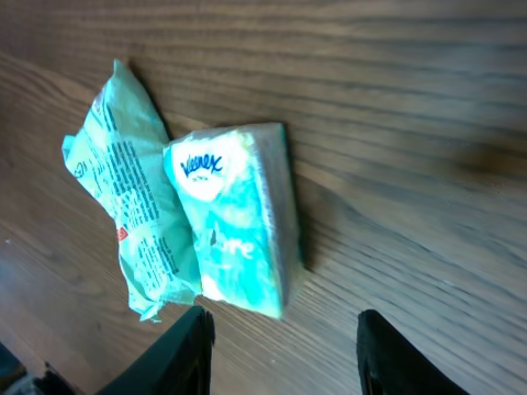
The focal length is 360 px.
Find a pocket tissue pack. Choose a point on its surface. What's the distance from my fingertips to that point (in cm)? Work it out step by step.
Where the fingertips would meet: at (292, 326), depth ≈ 9.5 cm
Pocket tissue pack: at (226, 166), depth ≈ 13.1 cm
Forward = object depth − fingertip depth = 13.1 − 9.5 = 3.6 cm
Right of the fingertips ≈ -2.4 cm
Down from the fingertips ≈ -4.6 cm
Straight-line distance = √(forward² + right² + down²) = √(3.6² + (-2.4)² + (-4.6)²) = 6.3 cm
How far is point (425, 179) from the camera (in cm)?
12.4
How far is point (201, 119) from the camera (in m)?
0.169
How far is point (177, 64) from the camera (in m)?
0.167
